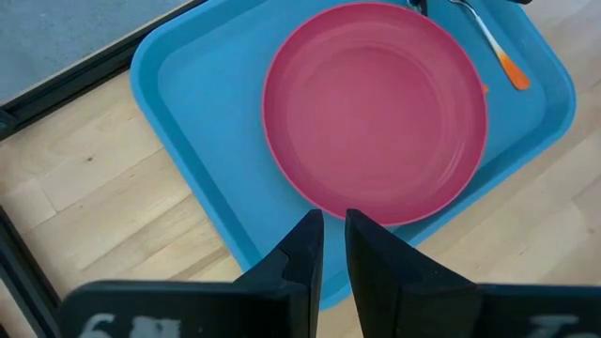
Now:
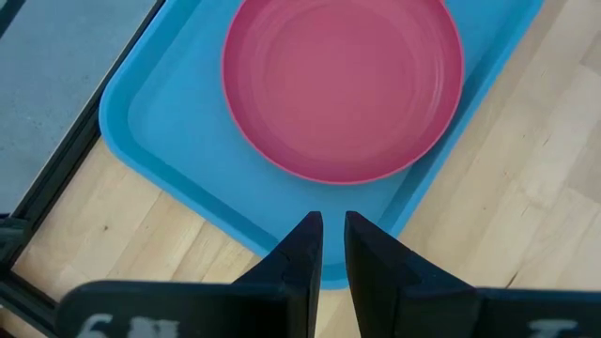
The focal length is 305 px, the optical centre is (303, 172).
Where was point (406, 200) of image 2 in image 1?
hidden
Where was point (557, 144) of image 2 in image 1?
[530, 259]
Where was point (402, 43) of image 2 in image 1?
[436, 114]
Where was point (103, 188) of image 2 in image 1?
[106, 120]
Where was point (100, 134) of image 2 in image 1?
[126, 69]
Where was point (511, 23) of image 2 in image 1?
[532, 138]
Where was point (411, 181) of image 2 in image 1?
hidden
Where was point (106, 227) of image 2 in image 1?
[91, 158]
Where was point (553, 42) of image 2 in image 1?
[559, 171]
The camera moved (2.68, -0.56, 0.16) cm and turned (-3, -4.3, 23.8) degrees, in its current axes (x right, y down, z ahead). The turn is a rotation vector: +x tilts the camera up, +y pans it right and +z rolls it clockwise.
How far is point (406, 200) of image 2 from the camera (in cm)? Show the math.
Match in image 1: hidden, so can't triangulate
Depth ≈ 31.2 cm
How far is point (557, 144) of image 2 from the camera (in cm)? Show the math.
Match in image 1: (530, 259)
Lens distortion: small
With the camera's turn undone = (530, 259) rotated by (3, 4.3, -23.8) degrees = (580, 138)
Disparity in x = 580 - 557 = 23 px
Pixels from centre = 580 - 303 = 277 px
Depth = (focal length * move right - pixels from centre * move ahead) / disparity = (305 * 2.68 - 277 * 0.16) / 23 = (817.4 - 44.32) / 23 = 773.08 / 23 = 33.6 cm
